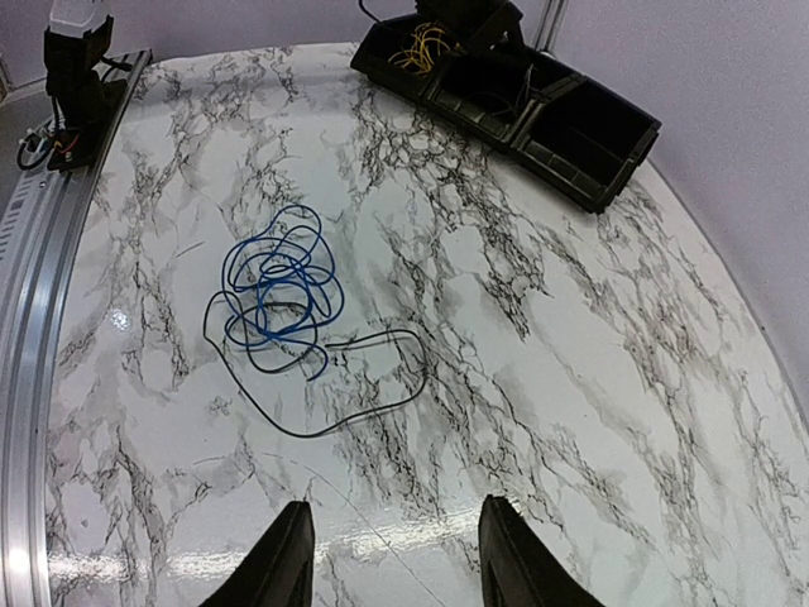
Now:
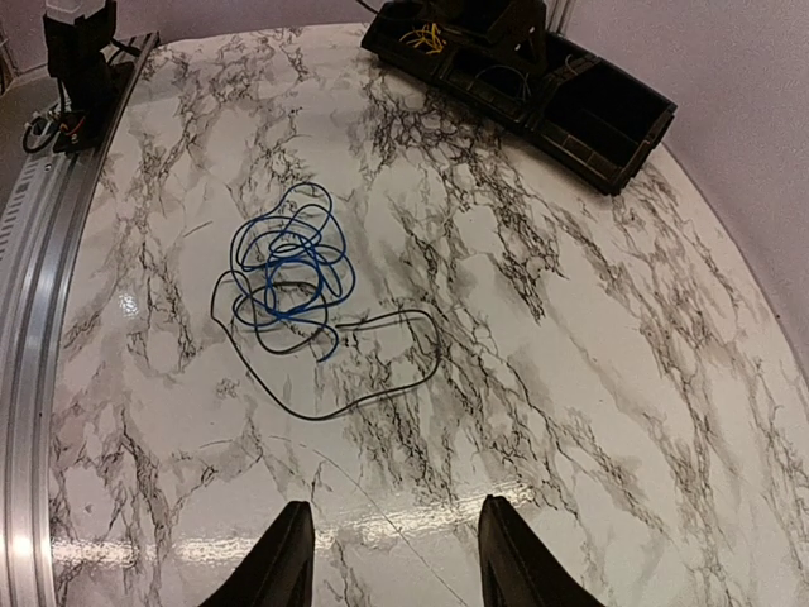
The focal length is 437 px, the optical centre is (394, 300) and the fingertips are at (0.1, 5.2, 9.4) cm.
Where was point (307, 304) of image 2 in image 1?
[298, 324]
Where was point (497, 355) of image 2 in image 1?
[483, 373]
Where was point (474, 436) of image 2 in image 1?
[461, 452]
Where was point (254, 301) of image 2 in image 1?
[246, 321]
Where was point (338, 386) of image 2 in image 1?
[327, 404]
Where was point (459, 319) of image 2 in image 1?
[445, 338]
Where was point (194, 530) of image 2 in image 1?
[188, 544]
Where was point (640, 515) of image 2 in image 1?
[625, 527]
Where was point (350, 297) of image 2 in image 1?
[339, 318]
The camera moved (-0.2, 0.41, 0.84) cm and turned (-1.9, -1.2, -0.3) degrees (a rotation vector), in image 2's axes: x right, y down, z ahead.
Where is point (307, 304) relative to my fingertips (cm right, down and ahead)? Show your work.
In image 1: (298, 324)
Lens distortion: small
Corrected for the turn = (298, 324) rotated by (1.9, 1.2, 0.3) degrees = (308, 309)
Shift in y = 309 − 304 = 5 px, too small to triangulate
Estimated depth ≈ 30.7 cm
Right of the camera = (x − centre x) × depth ÷ focal length = (307 − 394) × 30.7 ÷ 437 = -6.1 cm
Down from the camera = (y − centre y) × depth ÷ focal length = (304 − 300) × 30.7 ÷ 437 = 0.3 cm
Offset = (right, down, depth) − fingertips = (-6.1, 0.3, 30.7) − (0.1, 5.2, 9.4) = (-6.2, -4.9, 21.3) cm
Between the fingers? no
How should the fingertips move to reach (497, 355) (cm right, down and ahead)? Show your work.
In image 1: (483, 373)
Lens distortion: small
Corrected for the turn = (483, 373) rotated by (1.9, 1.2, 0.3) degrees = (492, 359)
Shift in x = 492 − 497 = -5 px, too small to triangulate
Estimated depth ≈ 31.1 cm
Right of the camera ≈ 7.5 cm
Down from the camera ≈ 4.1 cm
Offset = (right, down, depth) − fingertips = (7.5, 4.1, 31.1) − (0.1, 5.2, 9.4) = (7.4, -1.1, 21.7) cm
Between the fingers? no
